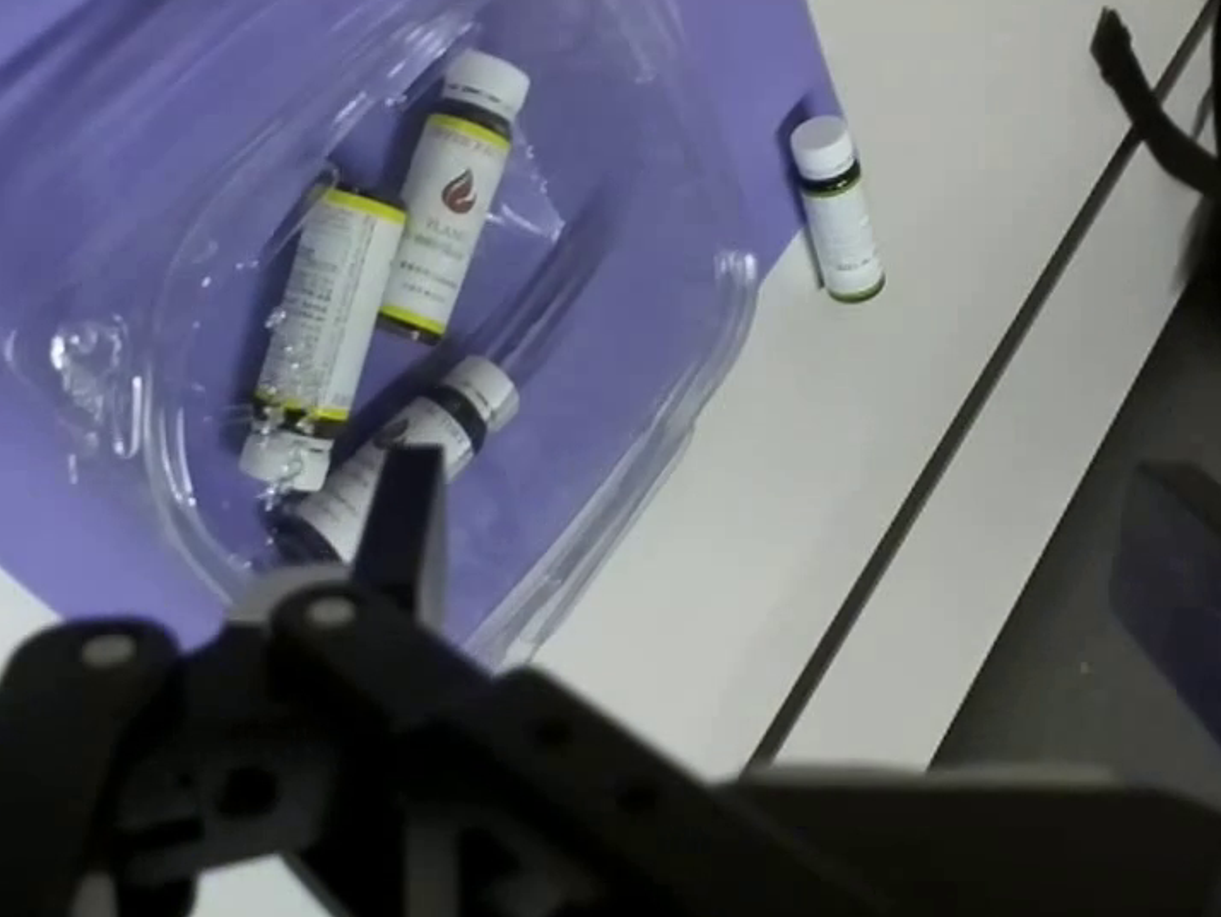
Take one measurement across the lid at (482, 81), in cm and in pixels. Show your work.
True size ~ 2.3 cm
Edge pixels: (446, 68), (526, 97)
Size in the image = sqrt((526 - 446)**2 + (97 - 68)**2) = 85 px
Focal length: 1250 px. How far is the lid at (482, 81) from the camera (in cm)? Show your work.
Depth = focal length * true size / size in the image = 1250 * 2.3 / 85 = 33.8 cm
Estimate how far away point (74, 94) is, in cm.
28.5
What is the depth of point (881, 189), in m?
0.540
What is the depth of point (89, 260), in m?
0.296
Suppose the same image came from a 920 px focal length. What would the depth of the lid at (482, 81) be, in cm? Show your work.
Depth = focal length * true size / size in the image = 920 * 2.3 / 85 = 24.9 cm
